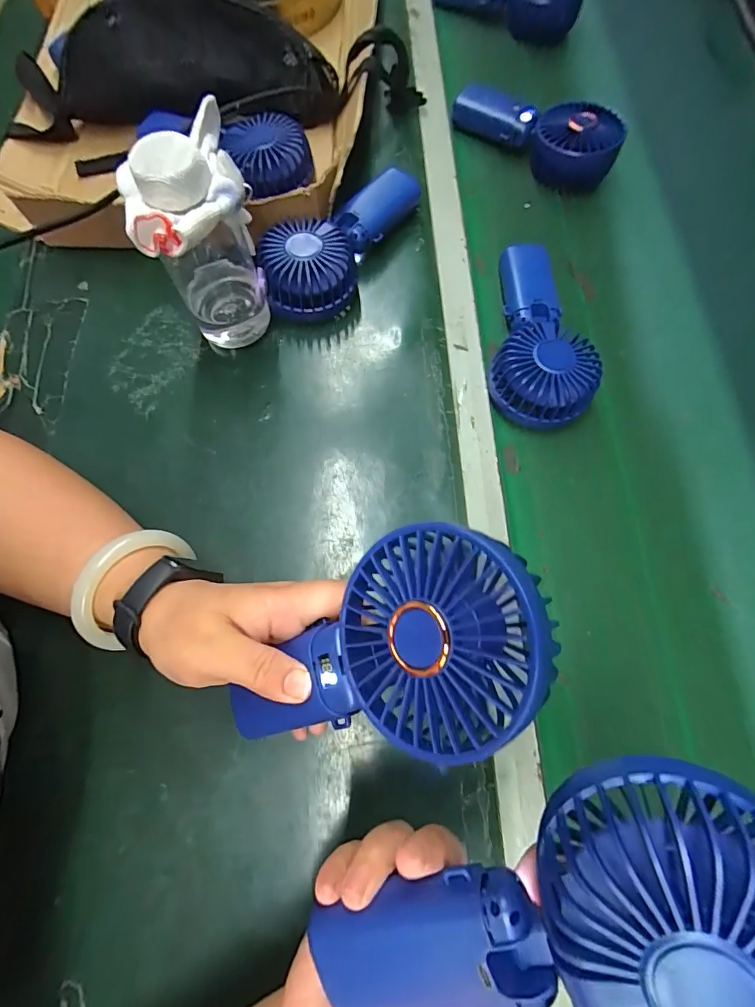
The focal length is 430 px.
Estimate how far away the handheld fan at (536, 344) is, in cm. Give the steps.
Endpoints: (544, 248), (525, 428)
Real size ≈ 16.3 cm
Size in pixels = √((544 − 525)² + (428 − 248)²) = 181 px
Depth = focal length × real size ÷ size in pixels = 430 × 16.3 ÷ 181 = 38.7 cm
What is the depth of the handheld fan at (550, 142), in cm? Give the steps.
Endpoints: (452, 106), (616, 159)
Real size ≈ 18.9 cm
Size in pixels = √((616 − 452)² + (159 − 106)²) = 172 px
Depth = focal length × real size ÷ size in pixels = 430 × 18.9 ÷ 172 = 47.2 cm
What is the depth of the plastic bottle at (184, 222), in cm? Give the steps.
Endpoints: (156, 131), (238, 349)
Real size ≈ 18.0 cm
Size in pixels = √((238 − 156)² + (349 − 131)²) = 233 px
Depth = focal length × real size ÷ size in pixels = 430 × 18.0 ÷ 233 = 33.2 cm
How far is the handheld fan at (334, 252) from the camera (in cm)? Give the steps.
Endpoints: (258, 266), (420, 186)
Real size ≈ 16.7 cm
Size in pixels = √((420 − 258)² + (266 − 186)²) = 181 px
Depth = focal length × real size ÷ size in pixels = 430 × 16.7 ÷ 181 = 39.7 cm
